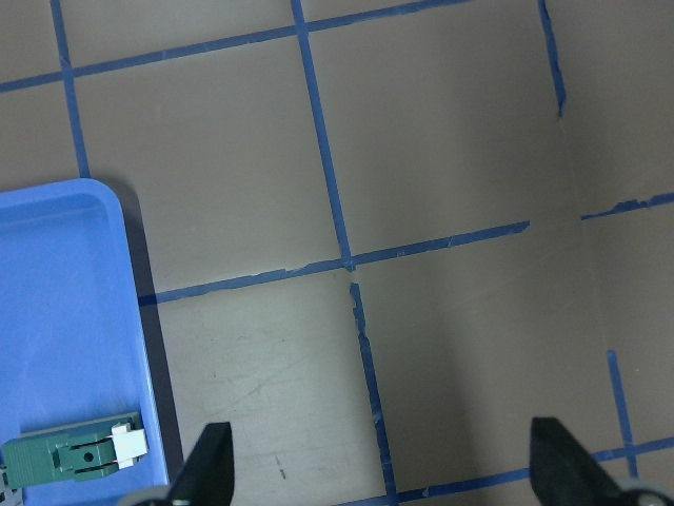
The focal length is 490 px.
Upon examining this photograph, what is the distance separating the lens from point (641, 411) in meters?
0.487

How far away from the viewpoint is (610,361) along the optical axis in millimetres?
487

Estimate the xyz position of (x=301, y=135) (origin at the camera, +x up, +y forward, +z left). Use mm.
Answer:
(119, 486, 38)

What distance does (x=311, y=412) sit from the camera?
0.482m

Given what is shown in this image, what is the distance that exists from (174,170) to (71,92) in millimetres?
129

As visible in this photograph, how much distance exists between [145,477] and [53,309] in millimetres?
188

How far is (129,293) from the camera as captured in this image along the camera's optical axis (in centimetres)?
45.1

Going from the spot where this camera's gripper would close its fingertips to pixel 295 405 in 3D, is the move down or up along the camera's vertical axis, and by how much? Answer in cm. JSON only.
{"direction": "down", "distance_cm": 9.1}

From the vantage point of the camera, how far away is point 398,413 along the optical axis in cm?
48.3

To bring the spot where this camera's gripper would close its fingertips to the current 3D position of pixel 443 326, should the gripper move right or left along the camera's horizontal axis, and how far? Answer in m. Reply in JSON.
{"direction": "right", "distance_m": 0.091}

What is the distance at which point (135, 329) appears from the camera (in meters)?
0.451

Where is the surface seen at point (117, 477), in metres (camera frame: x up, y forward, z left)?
(-0.217, 0.476, 0.217)

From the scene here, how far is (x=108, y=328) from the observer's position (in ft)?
1.574

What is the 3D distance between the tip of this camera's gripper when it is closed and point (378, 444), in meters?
0.348

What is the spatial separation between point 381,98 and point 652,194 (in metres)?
0.289

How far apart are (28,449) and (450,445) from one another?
39.6 cm

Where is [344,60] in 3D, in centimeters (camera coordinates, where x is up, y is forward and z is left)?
(19.4, 48.8, -0.5)

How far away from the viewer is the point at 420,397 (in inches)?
19.03

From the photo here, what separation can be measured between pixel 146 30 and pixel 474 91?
332 millimetres

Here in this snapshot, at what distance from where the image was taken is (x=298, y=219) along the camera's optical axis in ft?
1.589

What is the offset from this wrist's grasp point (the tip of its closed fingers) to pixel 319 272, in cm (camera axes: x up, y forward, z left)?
(4.0, 32.4, 3.3)

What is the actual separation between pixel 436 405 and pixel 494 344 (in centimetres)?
8.3
